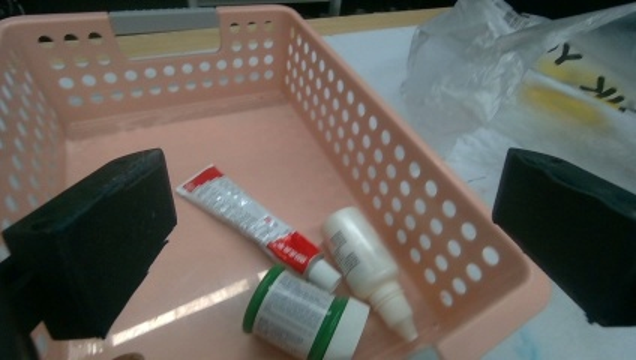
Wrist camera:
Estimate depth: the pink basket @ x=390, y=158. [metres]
0.203 metres
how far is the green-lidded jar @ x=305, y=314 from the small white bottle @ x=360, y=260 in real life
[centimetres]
4.9 centimetres
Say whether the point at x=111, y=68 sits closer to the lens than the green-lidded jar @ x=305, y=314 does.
No
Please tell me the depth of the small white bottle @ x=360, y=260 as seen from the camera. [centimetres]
18.7 centimetres
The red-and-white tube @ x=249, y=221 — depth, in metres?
0.213 metres
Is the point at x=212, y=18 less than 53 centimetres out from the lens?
Yes
